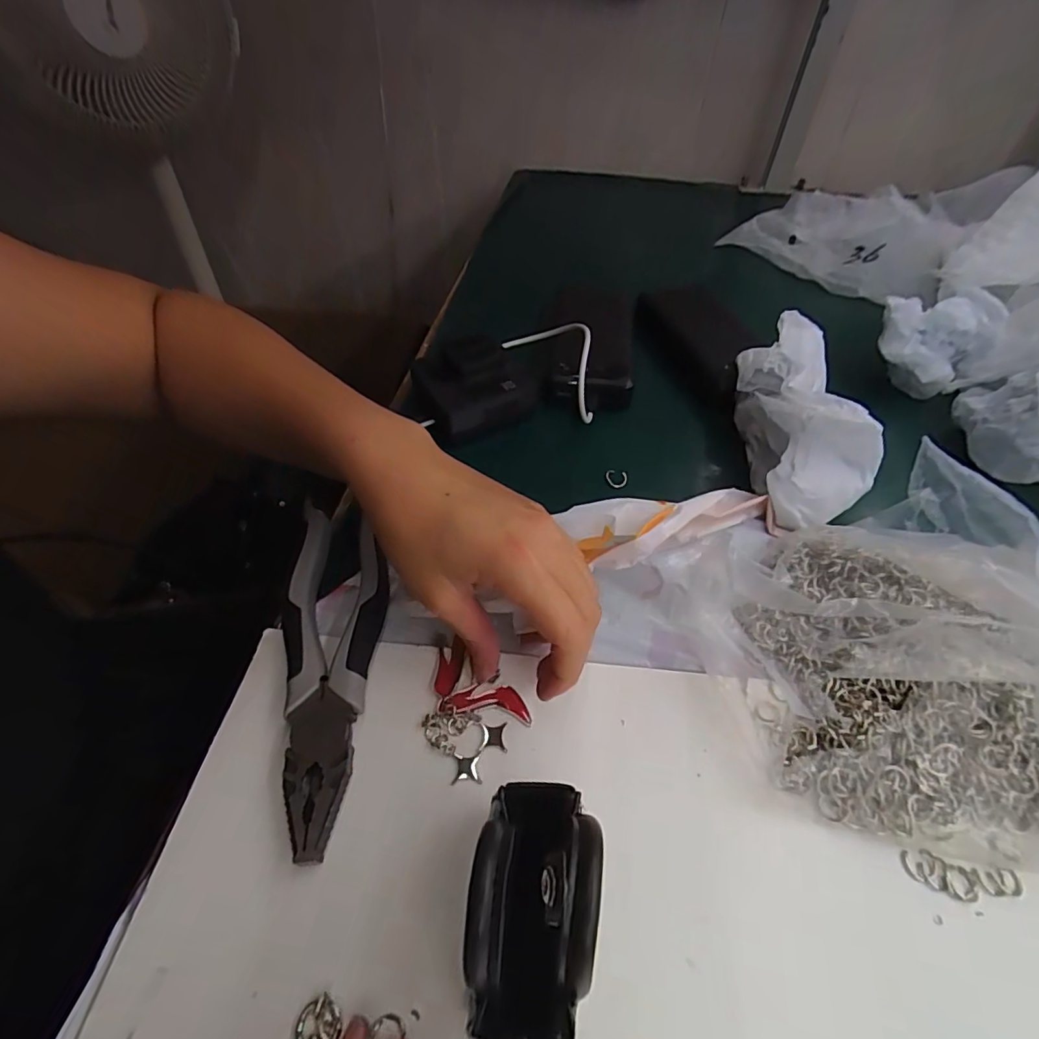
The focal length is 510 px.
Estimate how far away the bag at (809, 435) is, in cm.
33.7
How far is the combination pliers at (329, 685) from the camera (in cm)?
26.9
